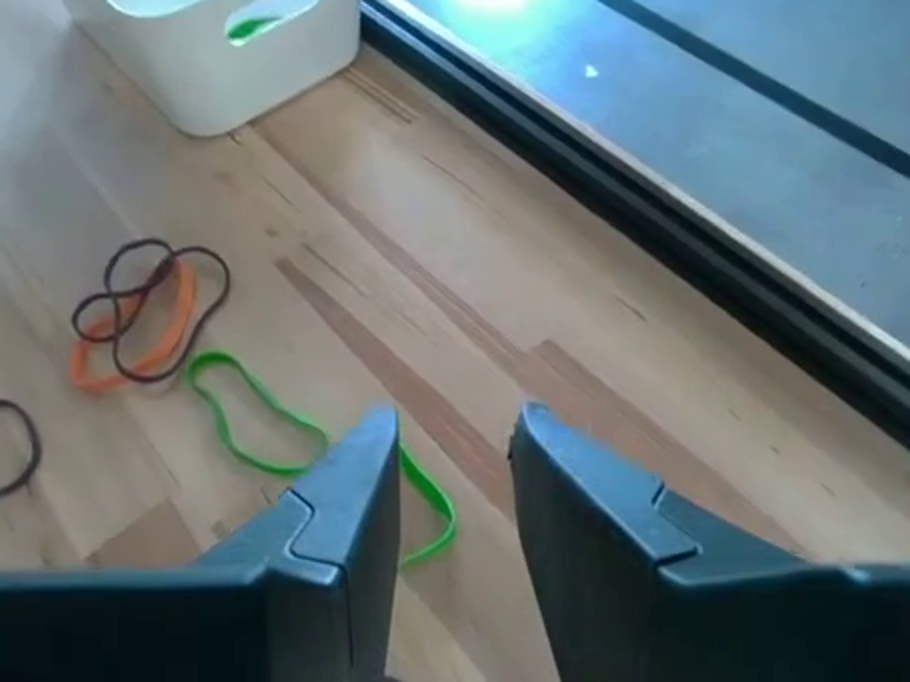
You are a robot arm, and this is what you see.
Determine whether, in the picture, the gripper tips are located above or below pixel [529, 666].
above
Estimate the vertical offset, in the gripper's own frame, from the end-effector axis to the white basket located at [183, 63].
up 6.4 cm
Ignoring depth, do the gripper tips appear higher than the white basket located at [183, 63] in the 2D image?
no
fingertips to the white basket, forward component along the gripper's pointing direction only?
around 24.2 cm
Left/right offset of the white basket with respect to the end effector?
left 11.8 cm
